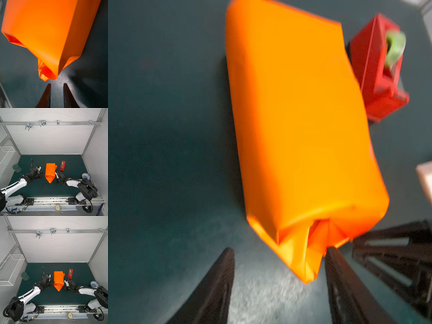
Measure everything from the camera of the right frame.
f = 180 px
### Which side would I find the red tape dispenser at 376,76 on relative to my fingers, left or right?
Looks like right.

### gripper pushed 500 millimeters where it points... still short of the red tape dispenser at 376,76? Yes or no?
No.

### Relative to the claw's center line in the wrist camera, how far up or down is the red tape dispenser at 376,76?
65 millimeters up in the tool frame.

